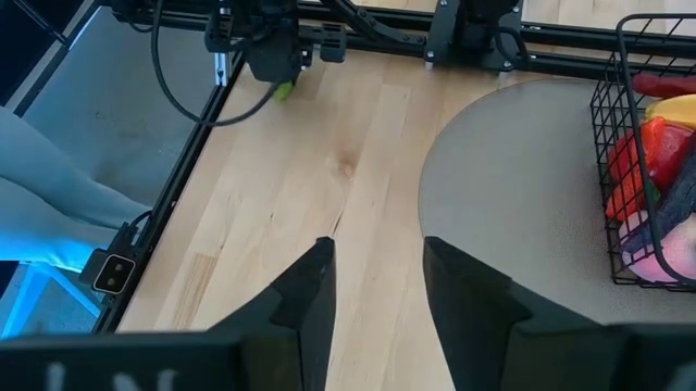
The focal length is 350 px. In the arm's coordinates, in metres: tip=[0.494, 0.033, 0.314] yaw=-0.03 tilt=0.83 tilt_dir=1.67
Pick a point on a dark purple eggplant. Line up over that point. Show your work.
Dark purple eggplant: pixel (675, 211)
Where the gripper would land: (395, 337)
Offset right in the picture ≈ 0.257 m
Offset up in the picture ≈ 0.097 m
Picture right, in the arm's axes = (cos(yaw), sin(yaw)) = (cos(-0.03), sin(-0.03)) = (1.000, -0.030)
Picture up, in the arm's axes = (-sin(yaw), cos(yaw)) = (0.030, 1.000)
Move = offset right · picture right + offset up · picture up = 0.257 · (1.000, -0.030) + 0.097 · (0.030, 1.000) = (0.260, 0.089) m
Target = tip + move = (0.494, 0.033) + (0.260, 0.089) = (0.754, 0.122) m
Distance to move = √(0.260² + 0.089²) = 0.275 m
Lined up to begin with (within 0.02 m)? 0.275 ≥ 0.02, so no
